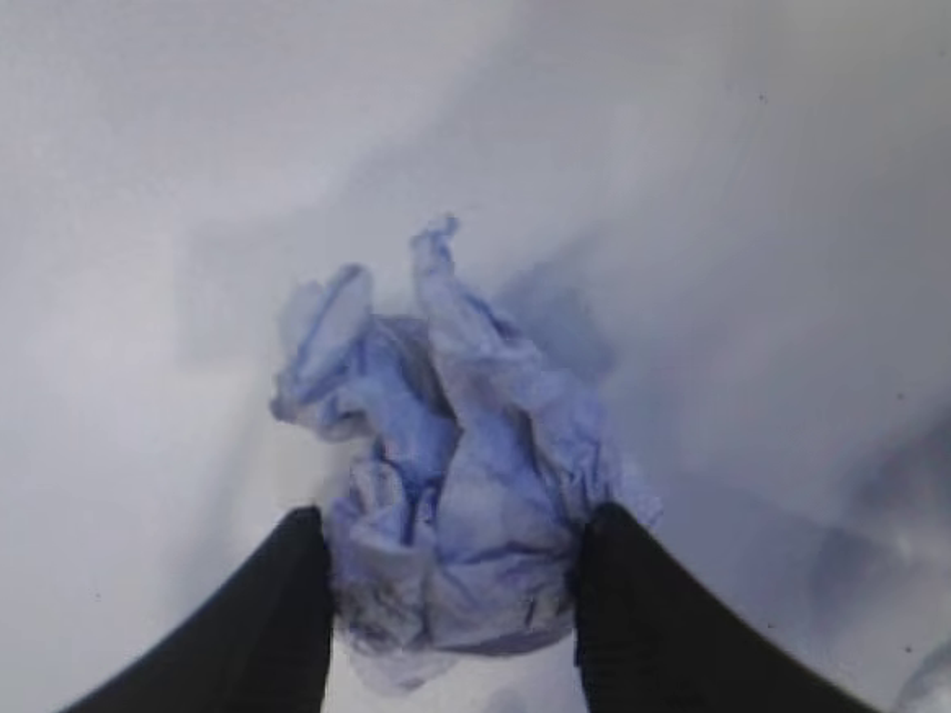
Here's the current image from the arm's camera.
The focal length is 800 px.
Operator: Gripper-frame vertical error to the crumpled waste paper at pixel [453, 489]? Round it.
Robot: 1 centimeter up.
